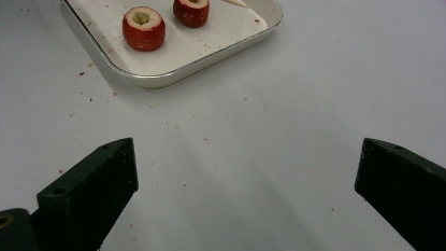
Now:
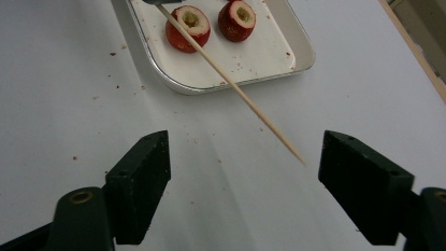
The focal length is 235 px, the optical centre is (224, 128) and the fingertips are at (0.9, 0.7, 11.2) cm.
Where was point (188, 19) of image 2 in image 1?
[140, 19]
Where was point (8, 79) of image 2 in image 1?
out of view
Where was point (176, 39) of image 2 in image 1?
[133, 40]
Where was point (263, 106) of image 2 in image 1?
[243, 76]
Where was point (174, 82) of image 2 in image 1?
[136, 76]
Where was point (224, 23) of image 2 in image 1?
[178, 12]
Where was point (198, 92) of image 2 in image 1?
[165, 78]
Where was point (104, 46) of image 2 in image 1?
[72, 69]
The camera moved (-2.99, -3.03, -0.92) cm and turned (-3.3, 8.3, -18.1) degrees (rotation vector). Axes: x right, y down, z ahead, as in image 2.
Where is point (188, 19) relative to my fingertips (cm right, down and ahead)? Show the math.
Match in image 1: (140, 19)
Lens distortion: small
With the camera's turn undone = (140, 19) rotated by (3.3, -8.3, 18.1) degrees = (141, -33)
Shift in y = -33 - 19 = -52 px
Pixels from centre = -33 - 128 = -161 px
Depth = (focal length · move down - pixels from centre · move ahead) / shift = (235 · (-3.03) - (-161) · (-0.92)) / (-52) = (-712.05 - 148.12) / (-52) = -860.17 / (-52) = 16.5 cm
Right of the camera ≈ -2.6 cm
Down from the camera ≈ -7.8 cm
Offset = (right, down, depth) - fingertips = (-2.6, -7.8, 16.5) - (0.9, 0.7, 11.2) = (-3.5, -8.5, 5.3) cm
Between the fingers? no
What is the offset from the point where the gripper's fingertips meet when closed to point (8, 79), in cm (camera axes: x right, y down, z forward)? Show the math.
Match in image 1: out of view, so can't triangulate
Depth by eye ≈ 12.3 cm
Right of the camera ≈ -11.5 cm
Down from the camera ≈ -2.6 cm
Offset = (right, down, depth) - fingertips = (-11.5, -2.6, 12.3) - (0.9, 0.7, 11.2) = (-12.4, -3.3, 1.1) cm
Between the fingers? no
